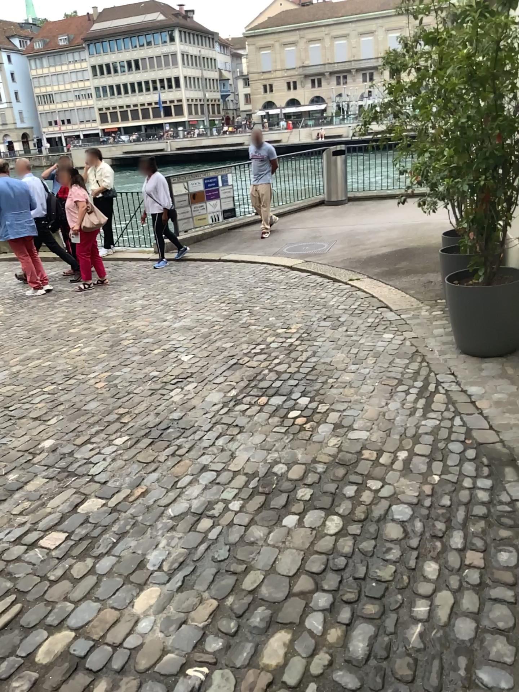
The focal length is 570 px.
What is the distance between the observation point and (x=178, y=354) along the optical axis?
464 cm

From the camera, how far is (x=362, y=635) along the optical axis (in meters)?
1.90

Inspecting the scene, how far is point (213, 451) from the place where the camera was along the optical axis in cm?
312

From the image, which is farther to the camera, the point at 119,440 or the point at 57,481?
the point at 119,440

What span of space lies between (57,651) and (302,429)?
1722 mm

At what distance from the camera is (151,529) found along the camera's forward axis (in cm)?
251

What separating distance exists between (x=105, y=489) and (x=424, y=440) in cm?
167

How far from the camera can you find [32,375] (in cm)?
447

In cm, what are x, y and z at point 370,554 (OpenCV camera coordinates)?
(44, 85, 226)

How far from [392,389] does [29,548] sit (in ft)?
7.53

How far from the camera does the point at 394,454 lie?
2951 millimetres

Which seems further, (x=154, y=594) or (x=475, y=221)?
(x=475, y=221)

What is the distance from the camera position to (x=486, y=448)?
9.61 feet

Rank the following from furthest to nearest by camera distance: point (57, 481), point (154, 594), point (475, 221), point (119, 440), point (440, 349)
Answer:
point (440, 349), point (475, 221), point (119, 440), point (57, 481), point (154, 594)

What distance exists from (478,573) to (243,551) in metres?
0.90

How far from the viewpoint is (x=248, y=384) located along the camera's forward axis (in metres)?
3.96

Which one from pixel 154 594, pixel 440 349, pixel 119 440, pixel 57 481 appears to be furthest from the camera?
pixel 440 349

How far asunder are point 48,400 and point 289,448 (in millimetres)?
1865

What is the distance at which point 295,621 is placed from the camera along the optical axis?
197cm

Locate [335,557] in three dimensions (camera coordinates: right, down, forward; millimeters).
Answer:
(303, 861, 2262)

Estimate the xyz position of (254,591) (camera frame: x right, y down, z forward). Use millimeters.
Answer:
(-16, 936, 2119)

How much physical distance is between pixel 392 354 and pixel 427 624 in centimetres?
252

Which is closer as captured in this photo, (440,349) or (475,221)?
(475,221)
